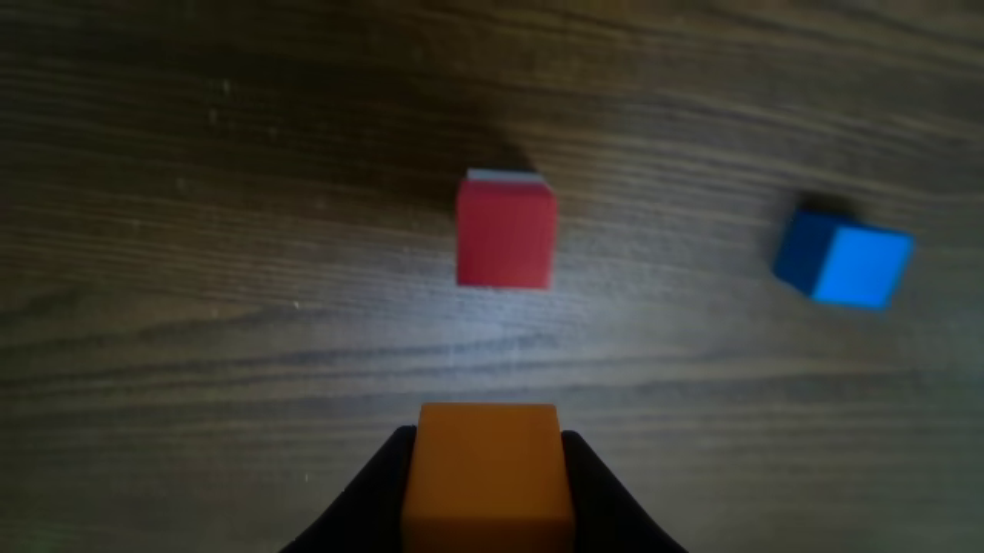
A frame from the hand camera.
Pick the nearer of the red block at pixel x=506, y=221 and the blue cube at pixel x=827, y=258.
Pretty sure it's the red block.
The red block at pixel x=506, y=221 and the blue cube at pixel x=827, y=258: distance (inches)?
The distance is about 4.5 inches.
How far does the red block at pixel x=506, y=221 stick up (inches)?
I'd say 2.2 inches.
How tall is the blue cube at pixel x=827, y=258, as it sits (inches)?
It stands 1.1 inches high.
